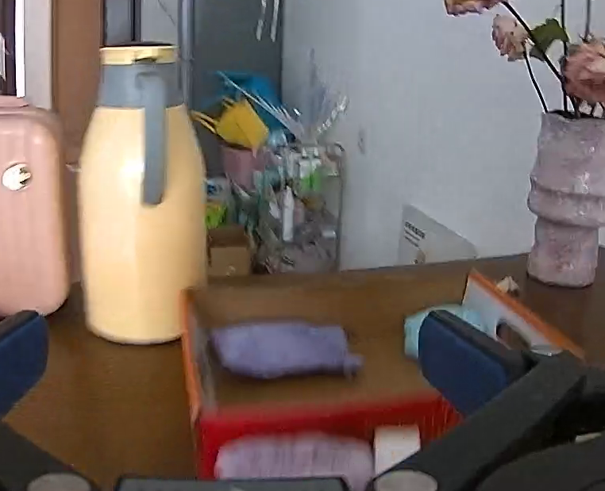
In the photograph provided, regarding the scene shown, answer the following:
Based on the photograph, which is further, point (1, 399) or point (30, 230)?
point (30, 230)

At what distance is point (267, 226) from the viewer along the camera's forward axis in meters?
2.557

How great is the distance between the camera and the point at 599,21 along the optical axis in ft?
3.081

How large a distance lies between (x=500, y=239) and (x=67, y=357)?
3.524 feet

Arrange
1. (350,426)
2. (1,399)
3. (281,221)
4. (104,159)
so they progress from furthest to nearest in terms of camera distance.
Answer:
(281,221)
(104,159)
(350,426)
(1,399)

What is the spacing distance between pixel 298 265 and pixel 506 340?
72.80 inches

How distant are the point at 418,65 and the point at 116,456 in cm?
151.2

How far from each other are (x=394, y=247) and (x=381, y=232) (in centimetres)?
12.3

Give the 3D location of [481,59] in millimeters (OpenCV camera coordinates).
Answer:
(449, -442, 1365)

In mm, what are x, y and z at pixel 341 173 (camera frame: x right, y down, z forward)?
(155, -287, 2370)

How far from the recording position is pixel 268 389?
1.803 ft

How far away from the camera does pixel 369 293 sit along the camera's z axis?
2.130ft

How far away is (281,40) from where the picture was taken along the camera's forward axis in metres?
3.135

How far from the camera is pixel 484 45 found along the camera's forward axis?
4.398 ft

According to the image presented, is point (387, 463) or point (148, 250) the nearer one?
point (387, 463)

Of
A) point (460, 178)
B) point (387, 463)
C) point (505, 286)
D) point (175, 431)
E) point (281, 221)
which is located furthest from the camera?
point (281, 221)

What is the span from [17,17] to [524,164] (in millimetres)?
4481

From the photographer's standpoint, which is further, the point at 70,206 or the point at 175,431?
the point at 70,206

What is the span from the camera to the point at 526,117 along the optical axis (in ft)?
4.016

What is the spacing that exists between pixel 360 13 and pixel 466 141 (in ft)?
2.825

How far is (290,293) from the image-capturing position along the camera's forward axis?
62.5 centimetres

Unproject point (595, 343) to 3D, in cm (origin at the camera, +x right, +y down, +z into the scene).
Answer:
(35.2, 12.6, 64.9)

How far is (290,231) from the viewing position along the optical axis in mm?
2394
